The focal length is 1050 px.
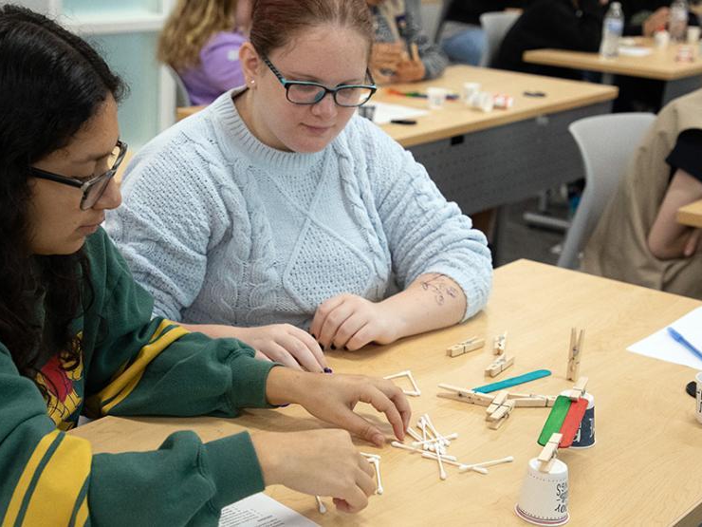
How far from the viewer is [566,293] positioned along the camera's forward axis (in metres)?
2.10

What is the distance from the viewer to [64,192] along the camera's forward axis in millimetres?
1192

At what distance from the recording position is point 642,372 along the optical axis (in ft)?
5.73

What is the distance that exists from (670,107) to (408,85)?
1.52 metres

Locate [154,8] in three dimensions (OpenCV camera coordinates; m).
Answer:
(-0.85, -1.10, 4.48)

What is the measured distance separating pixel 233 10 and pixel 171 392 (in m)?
2.44

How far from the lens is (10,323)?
1.20 metres

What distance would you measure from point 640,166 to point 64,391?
6.53 feet

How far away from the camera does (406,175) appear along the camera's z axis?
6.77 feet

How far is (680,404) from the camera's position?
1.63 meters

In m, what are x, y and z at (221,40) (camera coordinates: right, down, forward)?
(-0.45, -0.77, 3.62)

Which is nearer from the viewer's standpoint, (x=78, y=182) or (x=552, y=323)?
(x=78, y=182)

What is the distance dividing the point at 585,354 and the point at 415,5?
3359 mm

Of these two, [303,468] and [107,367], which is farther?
[107,367]

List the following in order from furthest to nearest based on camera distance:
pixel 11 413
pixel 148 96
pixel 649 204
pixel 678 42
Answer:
pixel 678 42 → pixel 148 96 → pixel 649 204 → pixel 11 413

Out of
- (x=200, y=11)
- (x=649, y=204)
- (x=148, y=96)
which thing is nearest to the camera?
(x=649, y=204)

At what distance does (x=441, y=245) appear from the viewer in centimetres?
201

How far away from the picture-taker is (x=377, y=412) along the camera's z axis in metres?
1.54

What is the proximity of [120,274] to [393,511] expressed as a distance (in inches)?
21.8

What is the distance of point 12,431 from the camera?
1088mm

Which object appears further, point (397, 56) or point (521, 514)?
point (397, 56)

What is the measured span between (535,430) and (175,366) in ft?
1.73

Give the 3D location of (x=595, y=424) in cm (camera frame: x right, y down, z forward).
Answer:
(35, 23, 154)
